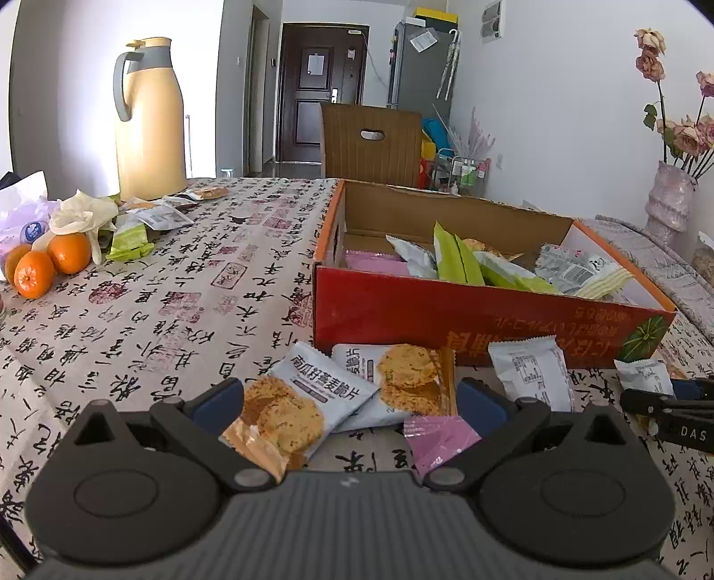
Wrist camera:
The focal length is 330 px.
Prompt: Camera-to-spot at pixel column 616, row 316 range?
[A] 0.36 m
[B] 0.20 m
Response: [B] 0.20 m

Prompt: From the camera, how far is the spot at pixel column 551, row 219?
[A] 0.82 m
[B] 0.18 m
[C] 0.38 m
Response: [C] 0.38 m

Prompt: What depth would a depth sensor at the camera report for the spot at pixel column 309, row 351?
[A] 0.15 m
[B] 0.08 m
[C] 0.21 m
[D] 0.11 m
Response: [C] 0.21 m

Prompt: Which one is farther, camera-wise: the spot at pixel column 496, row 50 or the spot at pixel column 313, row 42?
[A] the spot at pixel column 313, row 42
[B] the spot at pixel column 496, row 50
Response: [A] the spot at pixel column 313, row 42

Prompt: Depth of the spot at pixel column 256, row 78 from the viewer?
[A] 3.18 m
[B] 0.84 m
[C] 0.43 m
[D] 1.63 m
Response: [A] 3.18 m

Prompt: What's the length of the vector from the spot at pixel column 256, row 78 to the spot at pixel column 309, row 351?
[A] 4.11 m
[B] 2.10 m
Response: [A] 4.11 m

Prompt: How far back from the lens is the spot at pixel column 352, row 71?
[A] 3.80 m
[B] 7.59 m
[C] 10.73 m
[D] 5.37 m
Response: [A] 3.80 m

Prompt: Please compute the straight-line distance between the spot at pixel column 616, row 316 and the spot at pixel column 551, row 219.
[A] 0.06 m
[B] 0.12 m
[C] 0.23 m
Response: [C] 0.23 m

